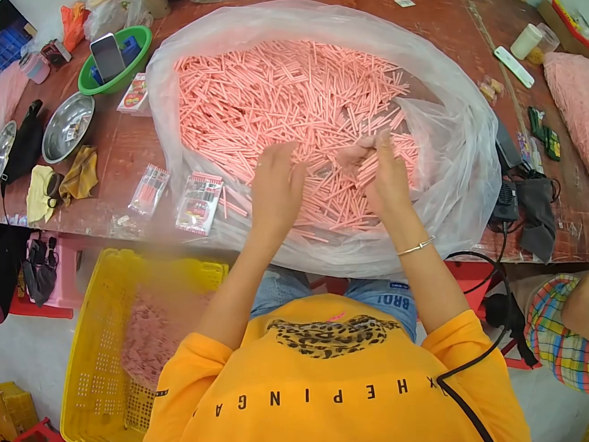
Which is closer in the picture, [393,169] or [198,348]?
[198,348]

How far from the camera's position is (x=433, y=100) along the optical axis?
1.669ft

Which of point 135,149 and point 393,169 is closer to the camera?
point 393,169

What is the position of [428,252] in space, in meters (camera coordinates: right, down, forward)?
(0.186, 0.042, 0.351)

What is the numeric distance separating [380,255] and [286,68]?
38.1 cm

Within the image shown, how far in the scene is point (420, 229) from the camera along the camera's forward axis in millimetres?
353

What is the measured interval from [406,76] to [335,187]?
32.1 centimetres

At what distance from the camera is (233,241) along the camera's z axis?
0.468 m

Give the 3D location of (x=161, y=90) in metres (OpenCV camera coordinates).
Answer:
(-0.234, -0.232, 0.409)

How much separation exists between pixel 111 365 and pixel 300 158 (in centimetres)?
80.3

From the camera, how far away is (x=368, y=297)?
0.582 meters

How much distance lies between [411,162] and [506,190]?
20.2 cm

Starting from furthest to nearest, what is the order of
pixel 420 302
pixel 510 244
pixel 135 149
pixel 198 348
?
pixel 135 149
pixel 510 244
pixel 420 302
pixel 198 348

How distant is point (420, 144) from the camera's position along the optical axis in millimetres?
466

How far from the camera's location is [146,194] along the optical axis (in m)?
0.490

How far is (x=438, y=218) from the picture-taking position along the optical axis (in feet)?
1.331

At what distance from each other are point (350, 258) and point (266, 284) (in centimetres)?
22.4

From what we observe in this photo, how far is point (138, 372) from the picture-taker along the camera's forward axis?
652 mm

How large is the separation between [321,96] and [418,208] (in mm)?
273

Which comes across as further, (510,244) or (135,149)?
(135,149)

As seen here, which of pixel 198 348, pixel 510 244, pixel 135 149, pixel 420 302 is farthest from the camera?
pixel 135 149

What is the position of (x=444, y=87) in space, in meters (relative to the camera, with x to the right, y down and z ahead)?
(0.263, -0.237, 0.392)

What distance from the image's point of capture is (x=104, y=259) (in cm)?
63.7
